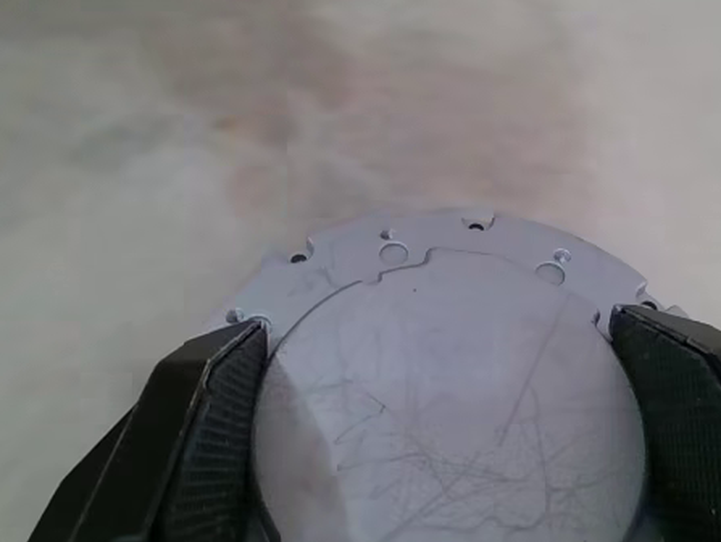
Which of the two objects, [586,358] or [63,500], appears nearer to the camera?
[63,500]

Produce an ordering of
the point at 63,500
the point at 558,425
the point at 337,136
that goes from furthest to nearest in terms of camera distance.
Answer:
the point at 337,136 > the point at 558,425 > the point at 63,500

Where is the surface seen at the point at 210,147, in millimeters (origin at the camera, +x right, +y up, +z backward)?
(-37, 30, -158)

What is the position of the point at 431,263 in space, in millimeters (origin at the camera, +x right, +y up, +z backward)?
(12, 1, -106)

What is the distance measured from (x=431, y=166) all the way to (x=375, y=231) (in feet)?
0.16

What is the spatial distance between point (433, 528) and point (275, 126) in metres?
0.11

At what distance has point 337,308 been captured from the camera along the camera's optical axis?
10.3 centimetres

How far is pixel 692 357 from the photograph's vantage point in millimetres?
76

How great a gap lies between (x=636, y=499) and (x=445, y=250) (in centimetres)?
4.9

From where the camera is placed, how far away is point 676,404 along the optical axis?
0.261ft

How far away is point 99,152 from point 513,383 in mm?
117

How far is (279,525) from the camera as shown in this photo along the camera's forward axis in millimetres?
82

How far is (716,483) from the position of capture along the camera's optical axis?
0.224ft

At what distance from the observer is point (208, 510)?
0.230 feet

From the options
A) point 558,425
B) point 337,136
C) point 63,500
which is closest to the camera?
point 63,500

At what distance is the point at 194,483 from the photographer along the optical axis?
0.217ft

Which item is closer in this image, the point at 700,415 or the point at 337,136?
the point at 700,415

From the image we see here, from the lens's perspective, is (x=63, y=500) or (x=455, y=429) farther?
(x=455, y=429)

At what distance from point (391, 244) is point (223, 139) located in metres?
0.07

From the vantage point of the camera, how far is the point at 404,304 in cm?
10.2

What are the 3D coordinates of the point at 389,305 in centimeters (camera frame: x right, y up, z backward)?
(0.5, -0.6, -10.2)

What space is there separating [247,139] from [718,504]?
12.8cm

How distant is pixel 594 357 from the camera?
0.314 feet
